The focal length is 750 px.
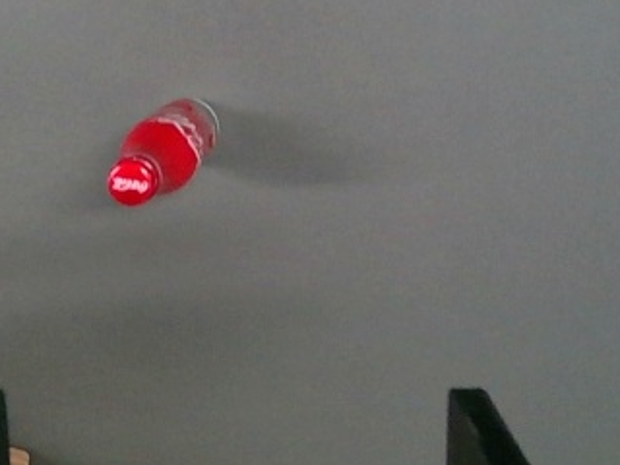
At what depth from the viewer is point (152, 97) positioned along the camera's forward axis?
590mm

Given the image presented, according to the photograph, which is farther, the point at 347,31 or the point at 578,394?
the point at 578,394

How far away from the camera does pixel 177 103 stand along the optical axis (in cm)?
56.6

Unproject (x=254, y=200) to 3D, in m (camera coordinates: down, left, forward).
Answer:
(-0.027, 0.046, 0.616)

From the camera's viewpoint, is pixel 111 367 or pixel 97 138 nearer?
pixel 97 138

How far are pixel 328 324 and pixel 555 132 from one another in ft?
0.799

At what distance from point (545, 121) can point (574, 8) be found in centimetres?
9.0

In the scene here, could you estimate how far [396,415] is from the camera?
2.212ft

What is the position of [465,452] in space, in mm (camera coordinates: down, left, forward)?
(36, -26, 130)

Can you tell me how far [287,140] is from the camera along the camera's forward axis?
601 millimetres

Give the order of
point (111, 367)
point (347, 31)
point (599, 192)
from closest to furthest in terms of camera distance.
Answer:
point (347, 31)
point (599, 192)
point (111, 367)

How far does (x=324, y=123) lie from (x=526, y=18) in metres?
0.176

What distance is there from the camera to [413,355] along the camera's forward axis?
65.7 centimetres

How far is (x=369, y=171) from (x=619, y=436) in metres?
0.321

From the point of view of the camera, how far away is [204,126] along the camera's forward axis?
1.813 feet

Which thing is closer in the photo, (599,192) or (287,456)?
(599,192)

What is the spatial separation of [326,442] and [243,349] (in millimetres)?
113

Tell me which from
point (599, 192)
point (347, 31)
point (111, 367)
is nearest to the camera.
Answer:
point (347, 31)

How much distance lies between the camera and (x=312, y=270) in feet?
2.081

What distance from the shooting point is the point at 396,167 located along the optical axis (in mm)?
609

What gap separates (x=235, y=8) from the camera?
0.570 m

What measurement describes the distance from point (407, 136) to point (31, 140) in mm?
308

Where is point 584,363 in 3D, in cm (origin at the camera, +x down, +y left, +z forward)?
(10.9, -23.1, 66.0)
